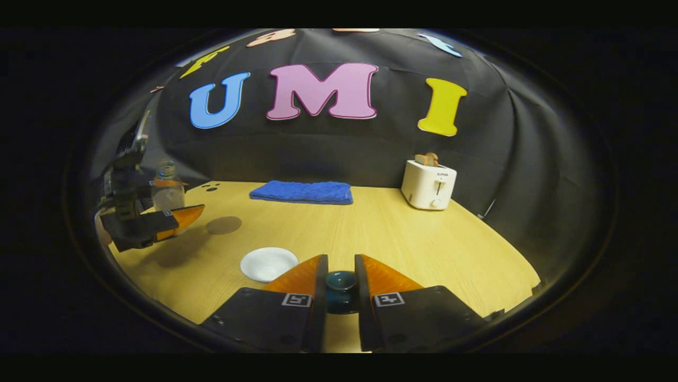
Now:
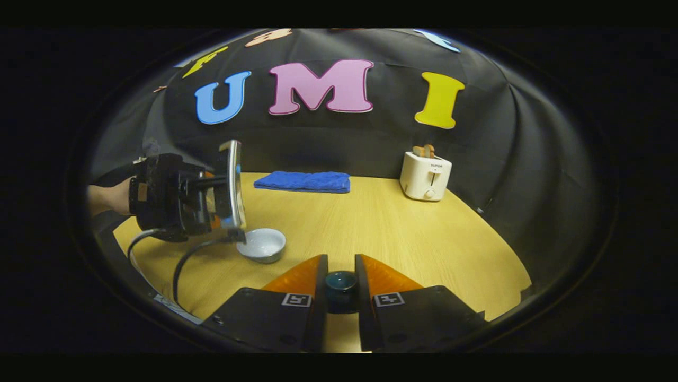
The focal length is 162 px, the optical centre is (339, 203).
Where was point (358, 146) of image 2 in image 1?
[360, 154]
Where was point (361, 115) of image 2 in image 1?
[364, 122]
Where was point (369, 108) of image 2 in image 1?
[373, 114]
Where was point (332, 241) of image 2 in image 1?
[344, 258]
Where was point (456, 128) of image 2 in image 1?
[458, 135]
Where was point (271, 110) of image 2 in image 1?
[269, 115]
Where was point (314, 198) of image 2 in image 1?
[317, 210]
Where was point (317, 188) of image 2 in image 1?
[318, 199]
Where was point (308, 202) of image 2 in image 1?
[310, 214]
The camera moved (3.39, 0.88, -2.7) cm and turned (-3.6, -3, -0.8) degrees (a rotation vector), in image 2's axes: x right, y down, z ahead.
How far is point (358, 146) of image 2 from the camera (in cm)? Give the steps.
Same point in image 1: (360, 154)
Lens distortion: too large to triangulate
Estimated depth: about 55.0 cm
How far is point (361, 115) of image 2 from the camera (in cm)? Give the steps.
Same point in image 1: (364, 122)
Lens distortion: too large to triangulate
Estimated depth: about 46.0 cm
